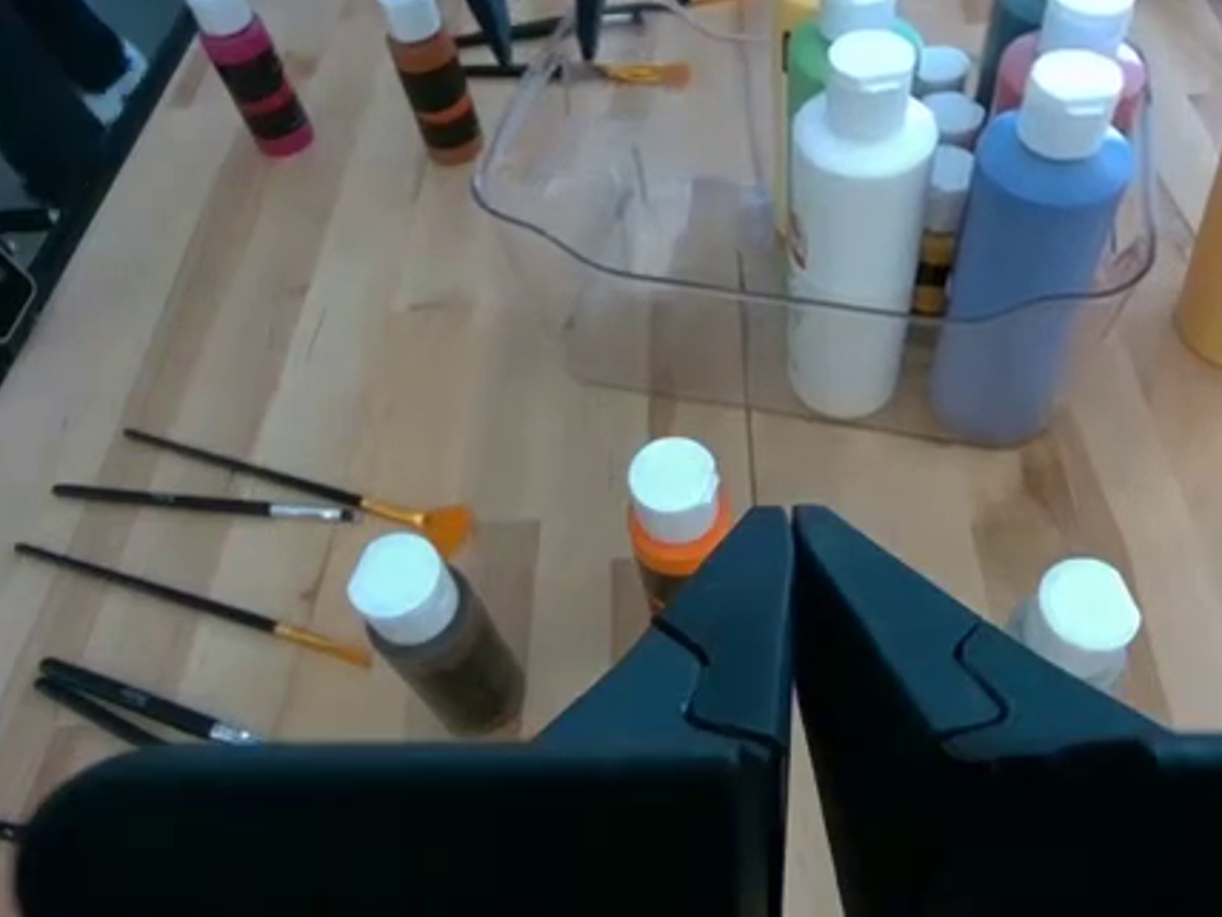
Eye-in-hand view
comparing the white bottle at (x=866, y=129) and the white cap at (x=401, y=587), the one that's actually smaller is the white cap.
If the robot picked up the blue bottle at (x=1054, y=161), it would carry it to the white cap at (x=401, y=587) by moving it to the left in the frame.
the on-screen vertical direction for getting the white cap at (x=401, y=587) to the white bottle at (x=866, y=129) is up
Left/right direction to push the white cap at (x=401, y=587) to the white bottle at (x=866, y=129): right.
